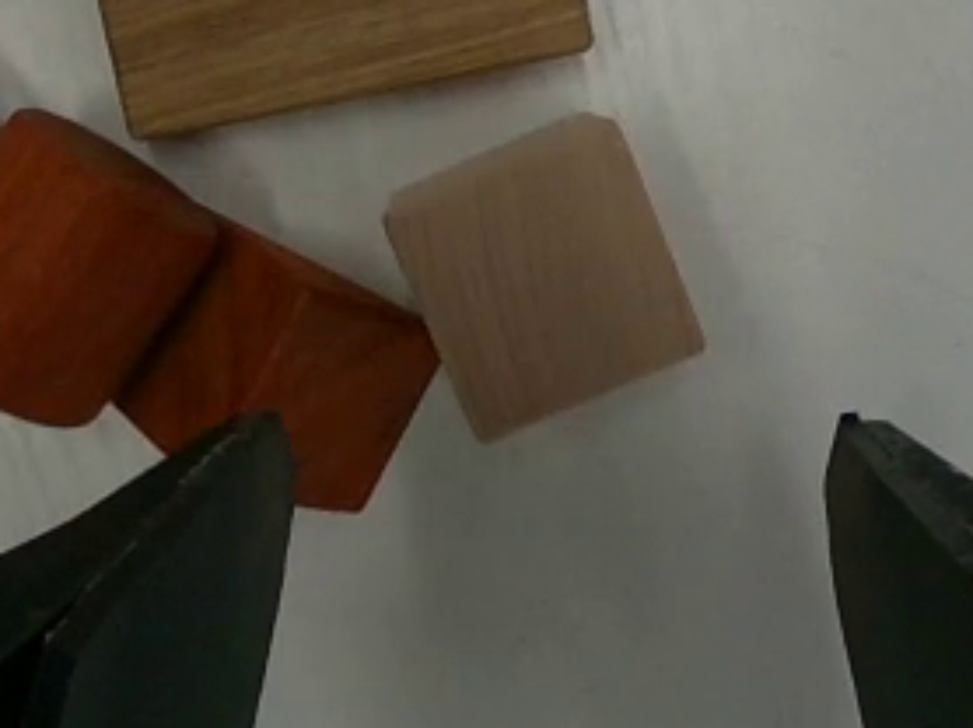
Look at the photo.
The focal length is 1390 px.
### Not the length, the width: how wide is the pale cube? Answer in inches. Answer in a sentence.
The physical width of the pale cube comes out to 1.2 inches.

